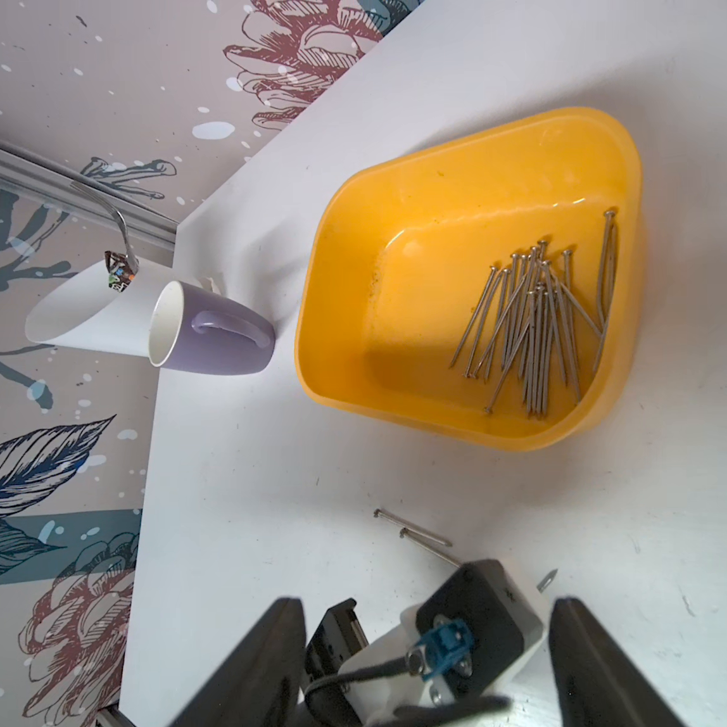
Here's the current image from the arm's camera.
Check the distance from my fingertips to the lilac mug. Give it in cm. Just the number. Answer: 38.5
